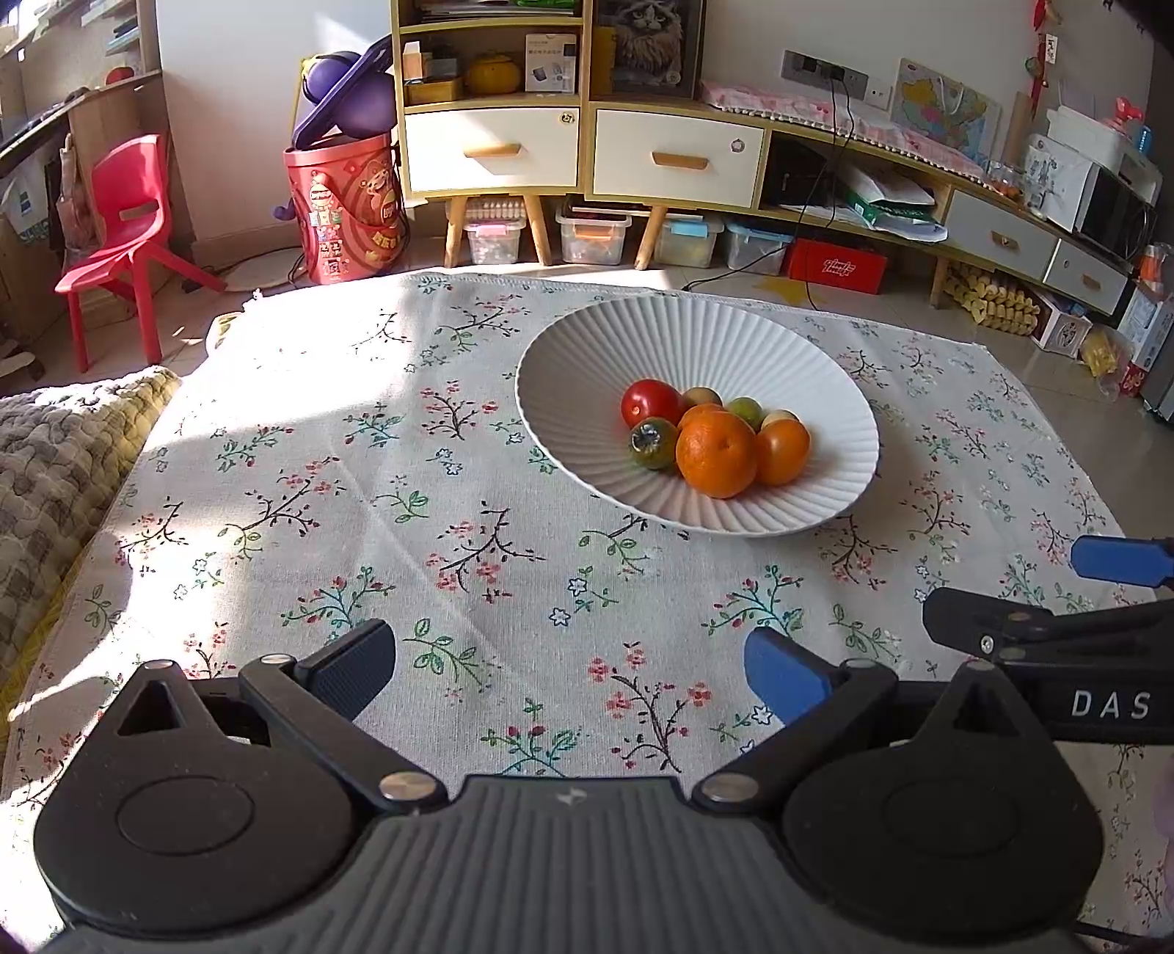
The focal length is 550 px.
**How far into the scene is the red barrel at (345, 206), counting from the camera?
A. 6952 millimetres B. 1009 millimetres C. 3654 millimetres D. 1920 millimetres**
B. 1009 millimetres

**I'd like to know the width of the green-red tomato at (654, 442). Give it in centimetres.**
2.3 centimetres

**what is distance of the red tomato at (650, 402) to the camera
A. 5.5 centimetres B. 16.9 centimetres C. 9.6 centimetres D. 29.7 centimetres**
D. 29.7 centimetres

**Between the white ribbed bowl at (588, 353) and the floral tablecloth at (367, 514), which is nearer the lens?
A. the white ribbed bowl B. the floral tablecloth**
B. the floral tablecloth

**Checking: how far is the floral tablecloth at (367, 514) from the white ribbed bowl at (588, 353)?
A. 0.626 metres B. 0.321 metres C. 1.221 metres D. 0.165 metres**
D. 0.165 metres

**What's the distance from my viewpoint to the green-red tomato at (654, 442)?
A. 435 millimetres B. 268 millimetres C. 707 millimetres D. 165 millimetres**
B. 268 millimetres

